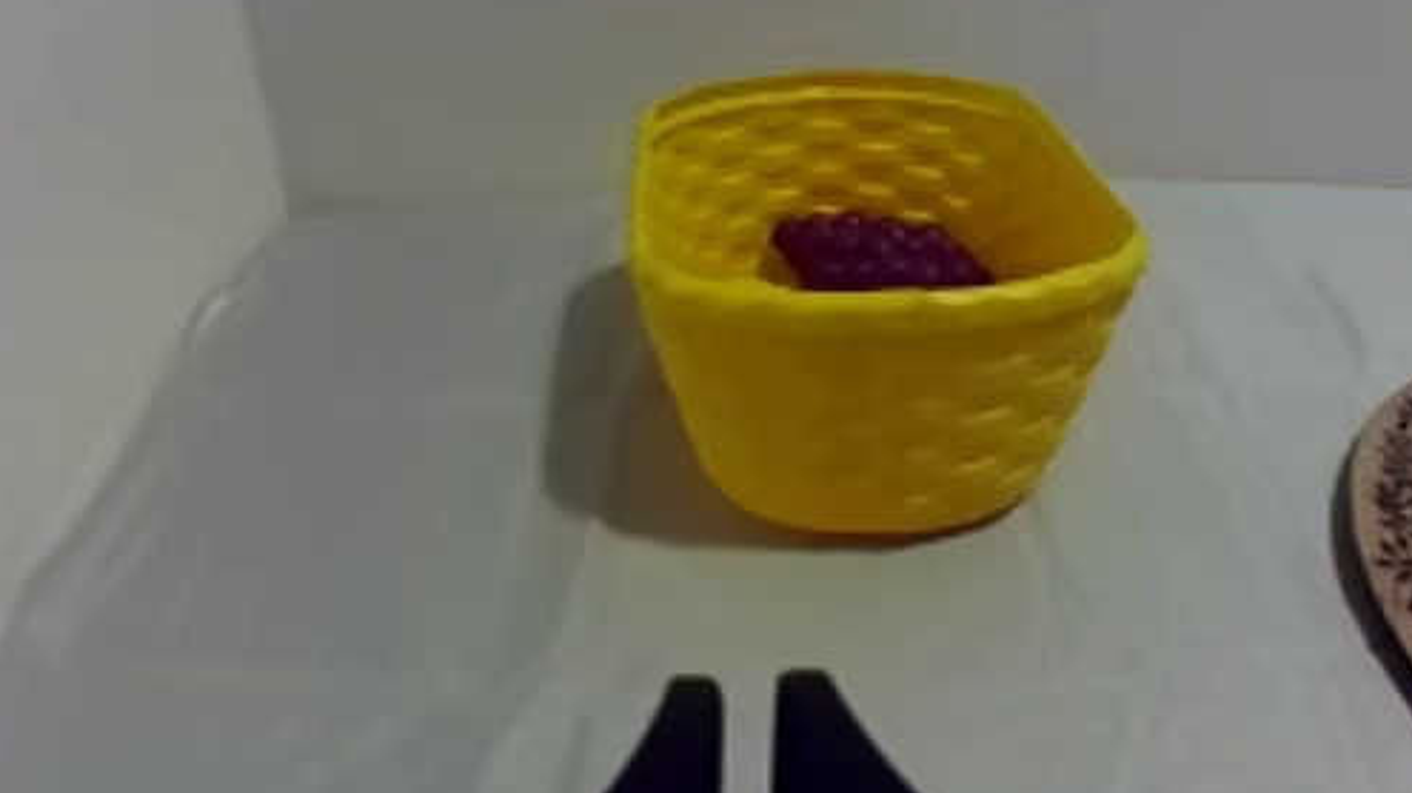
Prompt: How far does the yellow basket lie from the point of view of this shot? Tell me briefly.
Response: Estimated at 362 mm.

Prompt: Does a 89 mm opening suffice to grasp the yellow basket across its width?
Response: No.

